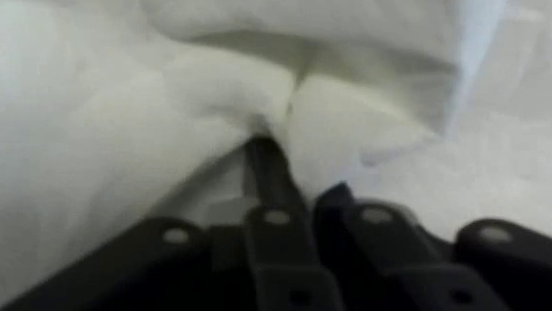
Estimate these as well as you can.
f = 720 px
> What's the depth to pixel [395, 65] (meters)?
0.156 meters
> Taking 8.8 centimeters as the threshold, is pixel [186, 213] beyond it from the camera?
yes
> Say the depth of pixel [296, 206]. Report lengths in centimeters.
13.7 centimeters
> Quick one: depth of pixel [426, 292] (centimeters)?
10.5 centimeters
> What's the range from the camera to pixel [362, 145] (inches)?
6.1 inches
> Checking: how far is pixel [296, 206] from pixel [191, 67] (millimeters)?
42 millimeters
